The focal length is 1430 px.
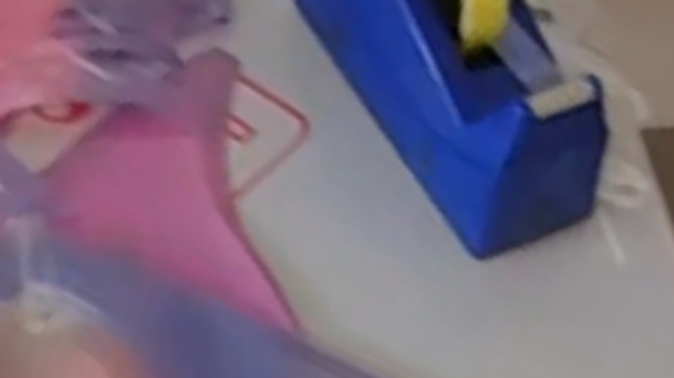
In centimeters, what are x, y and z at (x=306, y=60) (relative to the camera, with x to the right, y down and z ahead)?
(-1.7, -6.9, 77.4)

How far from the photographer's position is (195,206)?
701 millimetres

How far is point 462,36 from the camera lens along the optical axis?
68.2 cm

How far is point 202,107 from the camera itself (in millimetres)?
741

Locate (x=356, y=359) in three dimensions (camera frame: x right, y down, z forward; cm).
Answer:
(0.9, 7.9, 66.2)

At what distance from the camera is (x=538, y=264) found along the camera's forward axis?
687 millimetres

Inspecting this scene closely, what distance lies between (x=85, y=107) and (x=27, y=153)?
40mm

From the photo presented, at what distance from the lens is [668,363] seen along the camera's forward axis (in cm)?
65.6

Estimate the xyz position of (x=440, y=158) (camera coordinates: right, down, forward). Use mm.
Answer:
(50, -15, 690)

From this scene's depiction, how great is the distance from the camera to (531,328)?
0.67m

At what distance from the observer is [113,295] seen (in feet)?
2.15

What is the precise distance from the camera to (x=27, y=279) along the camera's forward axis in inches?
25.89

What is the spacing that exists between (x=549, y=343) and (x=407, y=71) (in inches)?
5.81

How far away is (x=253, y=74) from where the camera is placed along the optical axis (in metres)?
0.77

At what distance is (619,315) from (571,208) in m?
0.06
